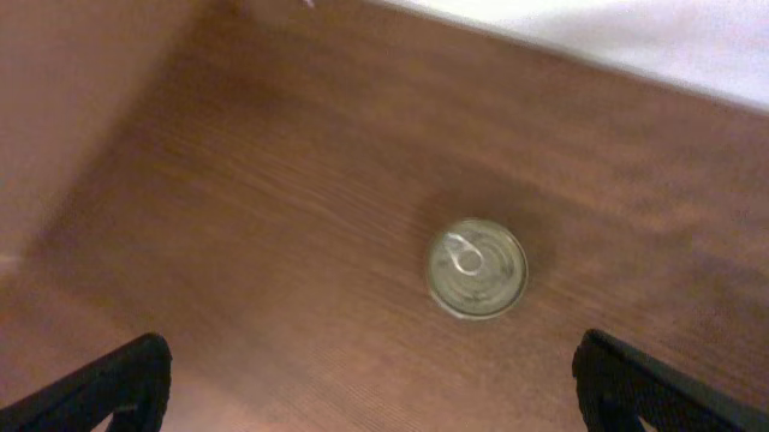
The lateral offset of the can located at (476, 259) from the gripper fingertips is 6.9 cm to the right.
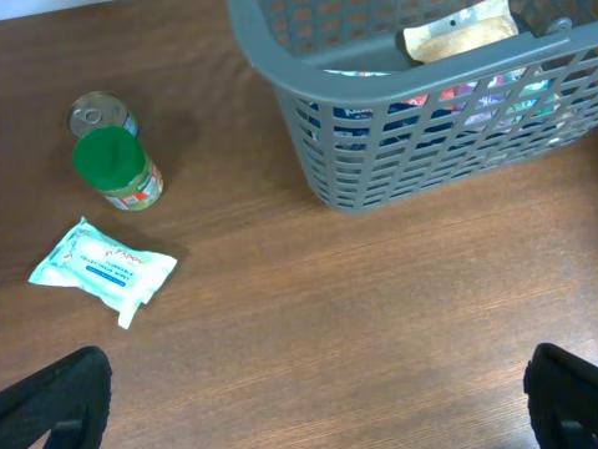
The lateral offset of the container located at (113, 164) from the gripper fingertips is 22.5 cm to the left.
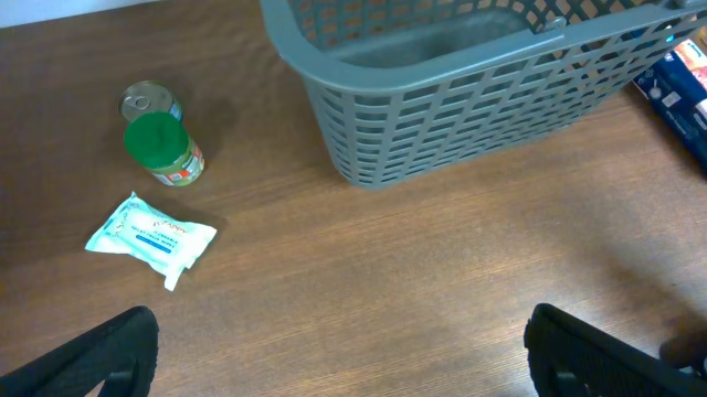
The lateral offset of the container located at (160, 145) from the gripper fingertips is 22.6 cm to the left.
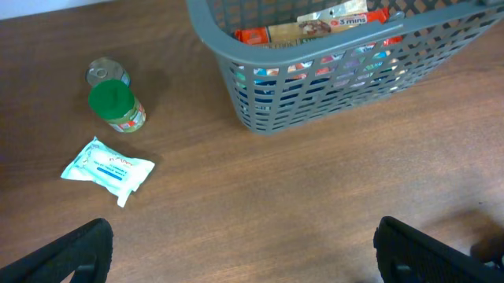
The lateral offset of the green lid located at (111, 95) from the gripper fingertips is 23.2 cm to the left.
